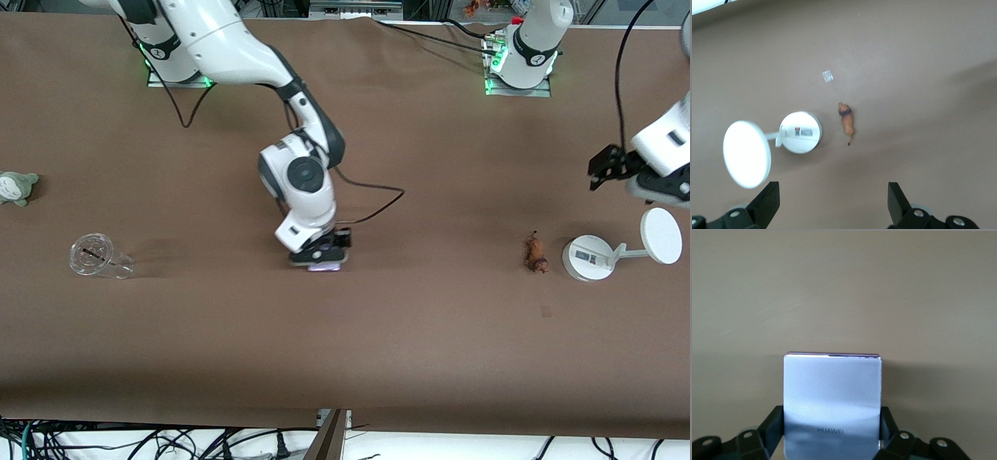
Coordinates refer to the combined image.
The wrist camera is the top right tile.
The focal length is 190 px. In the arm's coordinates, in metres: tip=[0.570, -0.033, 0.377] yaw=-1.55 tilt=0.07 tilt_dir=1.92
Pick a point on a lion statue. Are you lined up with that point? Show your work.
Lion statue: pixel (847, 122)
Spot straight below the gripper: (850, 124)
Error right in the image ≈ -0.009 m
Error up in the image ≈ 0.008 m
Image right, in the arm's axes = (cos(yaw), sin(yaw)) = (cos(-1.55), sin(-1.55)) = (0.021, -1.000)
Image up, in the arm's axes = (-sin(yaw), cos(yaw)) = (1.000, 0.021)
Move = error right · image right + error up · image up = -0.009 · (0.021, -1.000) + 0.008 · (1.000, 0.021) = (0.008, 0.009) m
Target = tip + move = (0.570, -0.033) + (0.008, 0.009) = (0.578, -0.024) m
Length of the move = √(0.008² + 0.009²) = 0.012 m
Lined up (within 0.02 m)? 0.012 < 0.02, so yes
